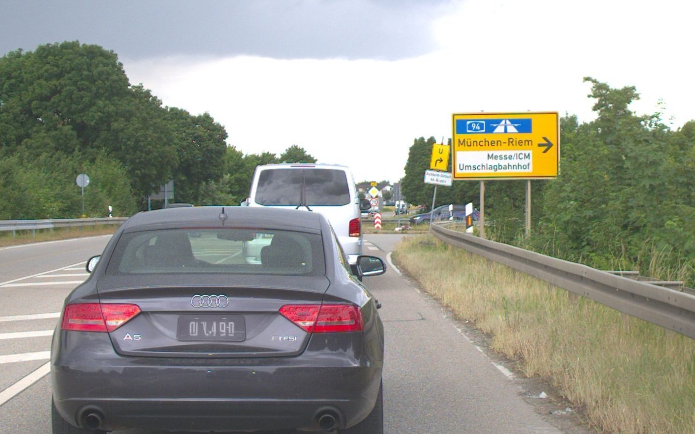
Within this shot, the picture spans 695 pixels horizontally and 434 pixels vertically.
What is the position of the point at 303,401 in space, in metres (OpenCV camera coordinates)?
(-0.22, 0.90, 8.27)

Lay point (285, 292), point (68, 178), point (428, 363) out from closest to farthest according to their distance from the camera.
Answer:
point (285, 292) → point (428, 363) → point (68, 178)

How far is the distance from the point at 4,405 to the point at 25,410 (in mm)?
319

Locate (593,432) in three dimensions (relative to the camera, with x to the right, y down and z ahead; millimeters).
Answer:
(1524, 1327, 10465)

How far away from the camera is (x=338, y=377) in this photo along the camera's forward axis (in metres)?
8.30

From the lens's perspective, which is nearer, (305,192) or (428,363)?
(428,363)

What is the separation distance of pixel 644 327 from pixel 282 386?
21.4 feet

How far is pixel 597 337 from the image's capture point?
47.9ft

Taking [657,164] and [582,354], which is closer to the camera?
[582,354]

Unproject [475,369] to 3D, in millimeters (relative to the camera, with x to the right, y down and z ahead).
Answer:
(1081, 1281, 14270)

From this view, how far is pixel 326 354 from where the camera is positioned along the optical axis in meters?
8.37

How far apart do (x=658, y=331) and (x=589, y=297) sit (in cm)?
395

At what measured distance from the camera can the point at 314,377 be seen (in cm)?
830

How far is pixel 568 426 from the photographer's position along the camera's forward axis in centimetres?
1081

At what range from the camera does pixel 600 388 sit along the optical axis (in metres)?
11.6

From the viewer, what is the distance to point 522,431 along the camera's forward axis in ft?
34.9

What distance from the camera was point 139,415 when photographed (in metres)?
8.32

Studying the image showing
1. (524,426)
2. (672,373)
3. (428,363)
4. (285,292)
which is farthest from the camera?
(428,363)

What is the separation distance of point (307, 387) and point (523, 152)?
29.6 m

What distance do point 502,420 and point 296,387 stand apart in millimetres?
3166

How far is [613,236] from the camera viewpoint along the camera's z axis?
24.7 metres

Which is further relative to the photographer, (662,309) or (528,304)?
(528,304)

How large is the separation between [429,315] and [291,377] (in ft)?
40.8
